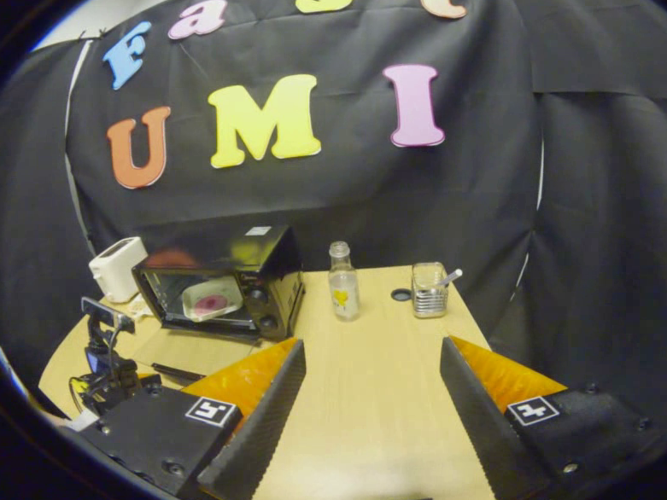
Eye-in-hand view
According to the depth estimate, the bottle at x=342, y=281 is fifty-three centimetres from the camera.
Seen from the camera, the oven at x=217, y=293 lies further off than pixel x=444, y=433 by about thirty centimetres.
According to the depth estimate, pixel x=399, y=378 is forty centimetres from the camera.
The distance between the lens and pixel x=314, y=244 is eighty-six centimetres.
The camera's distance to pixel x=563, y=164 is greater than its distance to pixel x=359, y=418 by twenty-four centimetres.
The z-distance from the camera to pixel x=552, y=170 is sixty-three centimetres.
